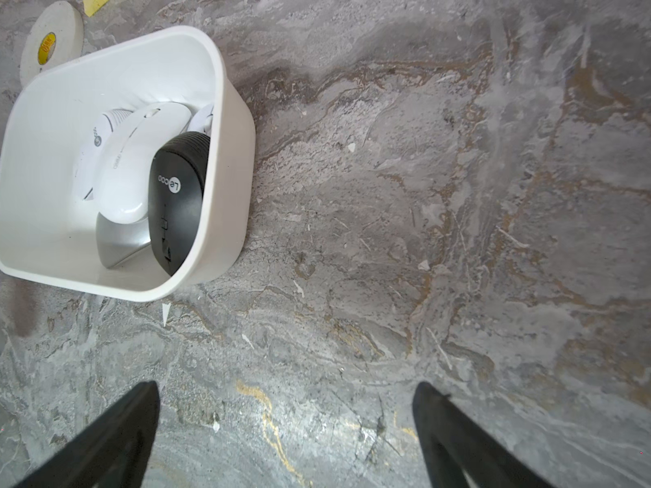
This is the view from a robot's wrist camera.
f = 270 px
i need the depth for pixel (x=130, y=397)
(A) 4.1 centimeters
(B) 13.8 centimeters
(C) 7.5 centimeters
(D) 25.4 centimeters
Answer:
(C)
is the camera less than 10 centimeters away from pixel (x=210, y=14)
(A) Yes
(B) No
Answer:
(B)
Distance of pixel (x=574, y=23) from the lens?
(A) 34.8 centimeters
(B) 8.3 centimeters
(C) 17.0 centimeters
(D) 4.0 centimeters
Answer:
(C)
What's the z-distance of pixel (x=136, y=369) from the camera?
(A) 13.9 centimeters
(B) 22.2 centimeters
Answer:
(B)
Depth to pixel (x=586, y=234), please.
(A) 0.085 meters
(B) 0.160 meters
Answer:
(B)
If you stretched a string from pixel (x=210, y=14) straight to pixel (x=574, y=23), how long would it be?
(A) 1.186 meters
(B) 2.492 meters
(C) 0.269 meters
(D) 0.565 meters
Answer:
(C)
